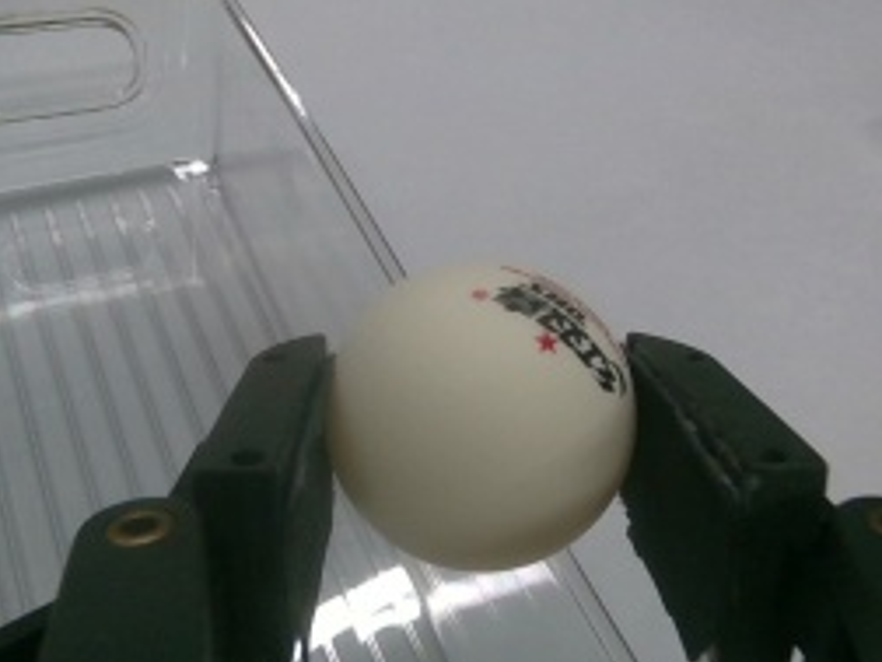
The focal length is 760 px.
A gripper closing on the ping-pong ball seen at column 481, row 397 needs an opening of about 3.4 centimetres.
